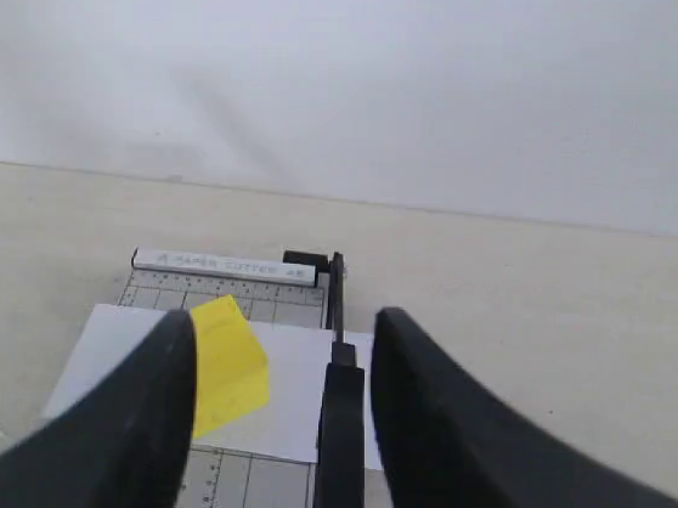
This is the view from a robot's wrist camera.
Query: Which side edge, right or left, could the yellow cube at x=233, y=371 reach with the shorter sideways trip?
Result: Left
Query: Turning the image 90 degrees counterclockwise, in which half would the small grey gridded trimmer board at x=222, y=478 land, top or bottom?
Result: Bottom
